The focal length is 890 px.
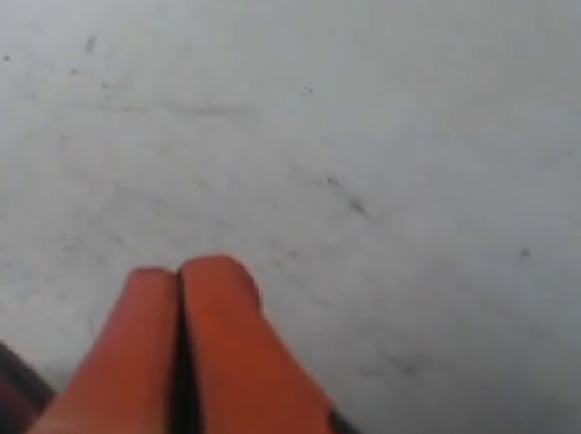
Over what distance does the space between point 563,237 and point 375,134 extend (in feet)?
0.12

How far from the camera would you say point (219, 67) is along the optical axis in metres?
0.18

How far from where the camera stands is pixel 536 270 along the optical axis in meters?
0.17

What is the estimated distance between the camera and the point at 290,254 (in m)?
0.18

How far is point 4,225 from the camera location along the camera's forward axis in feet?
0.63

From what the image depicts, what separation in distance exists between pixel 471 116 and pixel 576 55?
0.84 inches

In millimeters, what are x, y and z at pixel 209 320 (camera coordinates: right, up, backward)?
(-9, -11, -100)

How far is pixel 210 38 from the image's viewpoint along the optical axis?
18.1 centimetres

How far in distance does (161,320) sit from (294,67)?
90mm

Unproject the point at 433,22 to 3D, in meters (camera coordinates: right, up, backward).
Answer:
(0.028, 0.037, -0.173)

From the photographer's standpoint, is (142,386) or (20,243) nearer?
(142,386)

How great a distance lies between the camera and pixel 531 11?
0.17 metres

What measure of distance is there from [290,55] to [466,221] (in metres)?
0.05

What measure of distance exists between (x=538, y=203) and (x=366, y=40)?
44 millimetres

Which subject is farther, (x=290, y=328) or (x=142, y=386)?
(x=290, y=328)

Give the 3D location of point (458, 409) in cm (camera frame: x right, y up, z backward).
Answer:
(3.1, -3.5, -17.9)

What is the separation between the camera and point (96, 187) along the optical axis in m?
0.19

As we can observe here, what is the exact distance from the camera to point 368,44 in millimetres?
176

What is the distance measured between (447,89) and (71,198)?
8.1cm

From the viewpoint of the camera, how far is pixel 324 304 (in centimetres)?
18.2

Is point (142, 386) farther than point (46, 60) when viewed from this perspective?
No
